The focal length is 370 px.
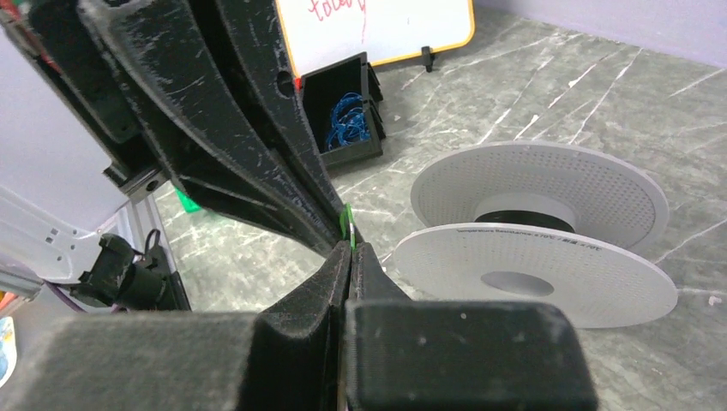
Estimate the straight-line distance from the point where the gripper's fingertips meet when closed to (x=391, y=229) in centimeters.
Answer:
34.4

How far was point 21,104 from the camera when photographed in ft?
1.969

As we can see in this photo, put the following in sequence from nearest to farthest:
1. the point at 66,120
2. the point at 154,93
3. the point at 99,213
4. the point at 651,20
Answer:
the point at 154,93
the point at 651,20
the point at 66,120
the point at 99,213

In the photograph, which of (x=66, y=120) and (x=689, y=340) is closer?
(x=689, y=340)

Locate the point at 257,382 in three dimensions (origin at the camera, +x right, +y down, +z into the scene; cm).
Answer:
(-1.1, 1.8, 3.7)

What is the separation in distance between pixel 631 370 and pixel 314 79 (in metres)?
0.565

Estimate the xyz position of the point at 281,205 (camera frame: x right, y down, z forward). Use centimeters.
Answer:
(-3.3, 0.0, 13.9)

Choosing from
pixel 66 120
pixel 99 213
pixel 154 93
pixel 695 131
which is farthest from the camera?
pixel 99 213

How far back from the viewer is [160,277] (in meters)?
0.584

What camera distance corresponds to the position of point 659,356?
31.4 centimetres

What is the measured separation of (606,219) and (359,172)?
0.349m

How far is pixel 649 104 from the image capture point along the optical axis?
441 mm

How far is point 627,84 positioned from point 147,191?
0.542m

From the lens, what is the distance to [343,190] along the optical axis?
1.841 ft

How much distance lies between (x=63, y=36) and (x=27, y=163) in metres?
0.770

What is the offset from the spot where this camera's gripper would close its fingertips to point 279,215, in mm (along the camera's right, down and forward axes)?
(-34, -14, 14)

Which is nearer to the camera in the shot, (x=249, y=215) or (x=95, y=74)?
(x=95, y=74)

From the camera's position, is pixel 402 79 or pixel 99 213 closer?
pixel 402 79

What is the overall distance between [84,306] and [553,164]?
0.744 m

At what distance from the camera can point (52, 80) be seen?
103 mm

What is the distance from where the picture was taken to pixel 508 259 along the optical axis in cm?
25.2

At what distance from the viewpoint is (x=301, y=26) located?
68.5cm

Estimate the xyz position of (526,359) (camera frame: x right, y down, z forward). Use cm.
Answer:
(1.3, 1.3, 3.1)

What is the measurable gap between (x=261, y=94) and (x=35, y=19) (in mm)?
57

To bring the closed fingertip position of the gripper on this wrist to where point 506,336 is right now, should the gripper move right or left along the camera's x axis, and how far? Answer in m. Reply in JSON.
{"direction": "right", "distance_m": 0.018}

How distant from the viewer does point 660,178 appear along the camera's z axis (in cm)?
39.1

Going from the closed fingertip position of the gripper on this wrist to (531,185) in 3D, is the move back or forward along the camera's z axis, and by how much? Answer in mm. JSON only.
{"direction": "forward", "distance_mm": 130}
